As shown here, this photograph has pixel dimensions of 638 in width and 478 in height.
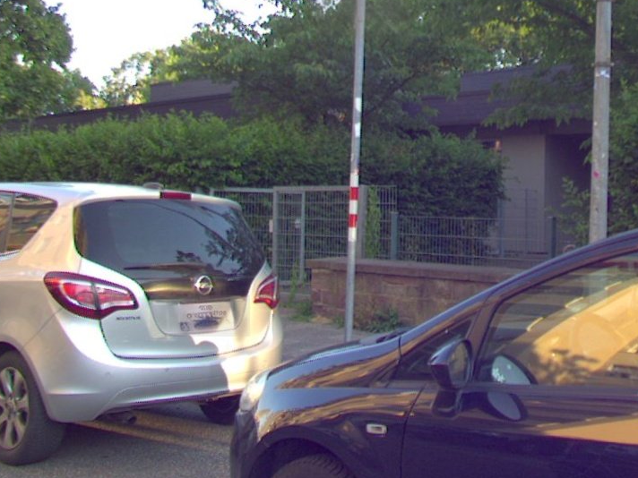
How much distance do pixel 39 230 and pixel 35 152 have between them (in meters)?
11.2

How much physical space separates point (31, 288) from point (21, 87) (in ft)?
73.4

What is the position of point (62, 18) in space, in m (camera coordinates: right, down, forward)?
(-8.35, -7.11, 30.07)

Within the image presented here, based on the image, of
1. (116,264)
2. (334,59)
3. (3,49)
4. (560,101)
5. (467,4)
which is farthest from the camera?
(3,49)

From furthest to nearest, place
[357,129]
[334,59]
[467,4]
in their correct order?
[334,59]
[357,129]
[467,4]

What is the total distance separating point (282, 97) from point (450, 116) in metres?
6.16

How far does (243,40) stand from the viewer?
15467 millimetres

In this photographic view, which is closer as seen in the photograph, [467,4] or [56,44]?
[467,4]

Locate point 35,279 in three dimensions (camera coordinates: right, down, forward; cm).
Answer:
(-153, 20, 514)

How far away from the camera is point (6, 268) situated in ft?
17.6

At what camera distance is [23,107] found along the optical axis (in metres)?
25.6

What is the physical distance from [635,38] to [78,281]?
32.2 ft

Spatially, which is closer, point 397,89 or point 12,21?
point 397,89

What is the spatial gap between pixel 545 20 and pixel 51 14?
21027 millimetres

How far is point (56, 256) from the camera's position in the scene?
510 centimetres

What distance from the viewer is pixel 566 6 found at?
11.2 meters

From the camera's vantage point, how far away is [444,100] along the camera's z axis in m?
21.1

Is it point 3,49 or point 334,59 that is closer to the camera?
point 334,59

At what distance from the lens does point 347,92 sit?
689 inches

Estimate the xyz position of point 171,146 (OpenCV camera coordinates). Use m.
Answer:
(-2.10, -1.33, 13.23)

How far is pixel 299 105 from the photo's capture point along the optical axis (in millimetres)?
15872

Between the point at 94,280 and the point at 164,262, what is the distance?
0.40 meters

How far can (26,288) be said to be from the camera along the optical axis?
17.0 ft
